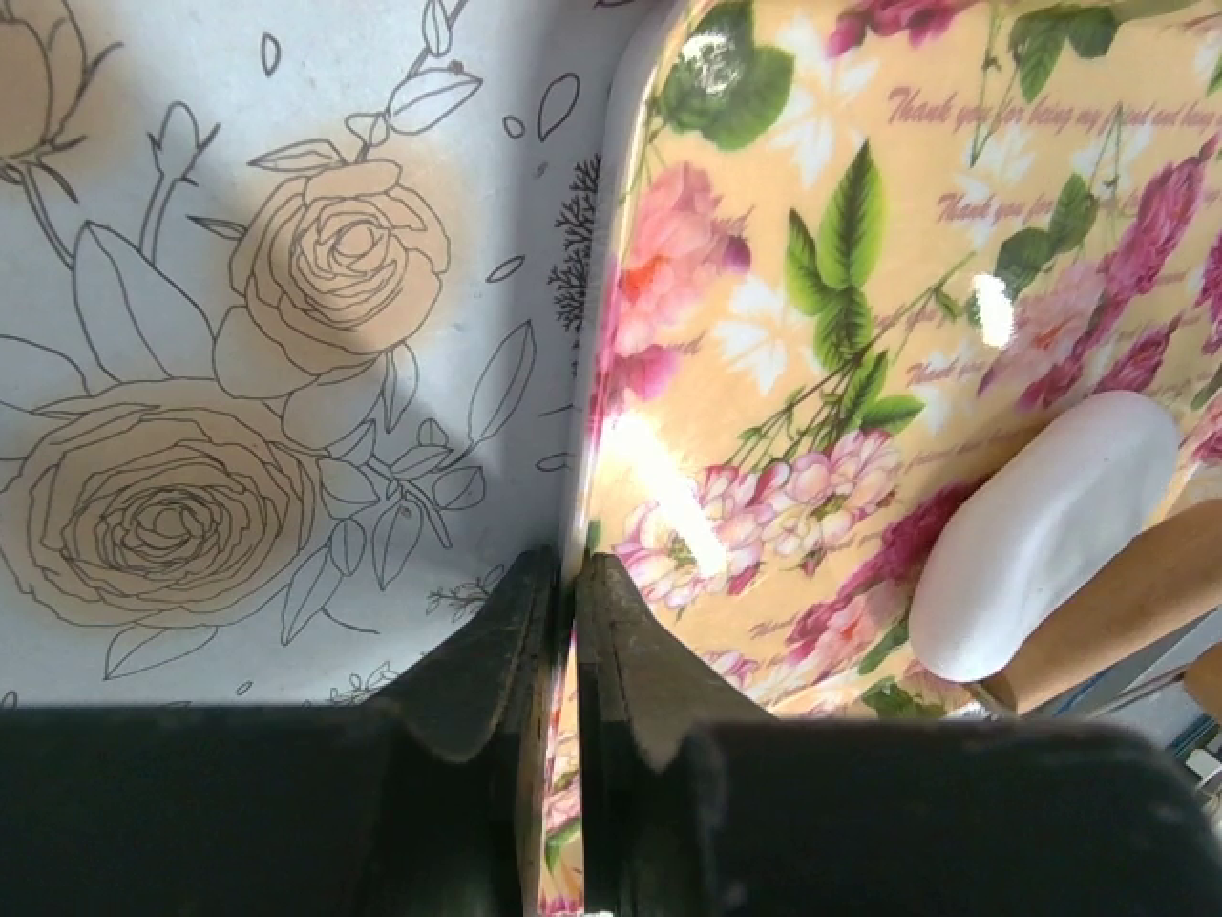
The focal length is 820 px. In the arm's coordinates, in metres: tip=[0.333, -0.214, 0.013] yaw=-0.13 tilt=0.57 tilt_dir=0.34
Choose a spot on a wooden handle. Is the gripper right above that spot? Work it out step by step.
Wooden handle: pixel (1209, 553)
Spot straight below the gripper: (562, 563)
Gap right in the picture ≈ 0.218 m
Gap up in the picture ≈ -0.070 m
Picture right, in the arm's axes = (cos(yaw), sin(yaw)) = (cos(-0.13), sin(-0.13)) = (0.992, -0.130)
Picture up, in the arm's axes = (-sin(yaw), cos(yaw)) = (0.130, 0.992)
Move = gap right * picture right + gap up * picture up = 0.218 * (0.992, -0.130) + (-0.070) * (0.130, 0.992) = (0.207, -0.098) m
New position = tip + move = (0.333, -0.214) + (0.207, -0.098) = (0.540, -0.312) m
Length of the move = sqrt(0.207^2 + (-0.098)^2) = 0.229 m
Lined up (within 0.02 m)? 0.229 >= 0.02, so no
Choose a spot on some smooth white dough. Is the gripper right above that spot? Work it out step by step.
Smooth white dough: pixel (1056, 514)
Spot straight below the gripper: (562, 563)
Gap right in the picture ≈ 0.122 m
Gap up in the picture ≈ -0.020 m (as if seen from straight overhead; perspective puts the point's pixel above the landing spot)
Picture right, in the arm's axes = (cos(yaw), sin(yaw)) = (cos(-0.13), sin(-0.13)) = (0.992, -0.130)
Picture up, in the arm's axes = (-sin(yaw), cos(yaw)) = (0.130, 0.992)
Move = gap right * picture right + gap up * picture up = 0.122 * (0.992, -0.130) + (-0.020) * (0.130, 0.992) = (0.118, -0.036) m
New position = tip + move = (0.333, -0.214) + (0.118, -0.036) = (0.451, -0.250) m
Length of the move = sqrt(0.118^2 + (-0.036)^2) = 0.123 m
Lined up (within 0.02 m)? 0.123 >= 0.02, so no
